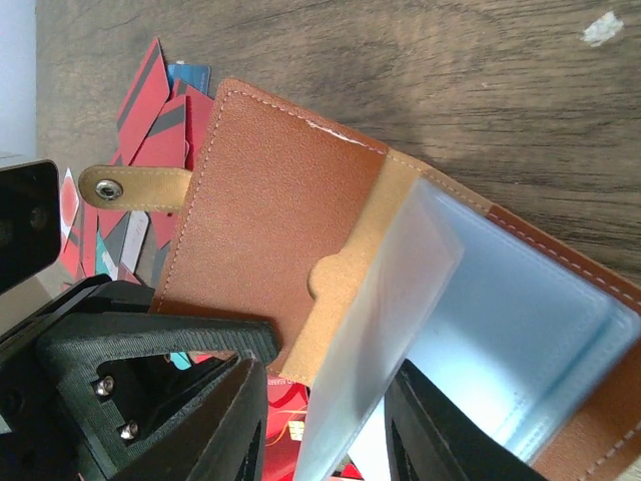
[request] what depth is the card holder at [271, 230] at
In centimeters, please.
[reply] 13.8
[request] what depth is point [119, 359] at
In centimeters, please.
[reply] 13.5
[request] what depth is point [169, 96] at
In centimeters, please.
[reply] 25.2
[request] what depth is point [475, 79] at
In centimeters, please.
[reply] 11.9
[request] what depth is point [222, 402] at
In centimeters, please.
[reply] 7.0
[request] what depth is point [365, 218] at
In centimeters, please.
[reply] 13.5
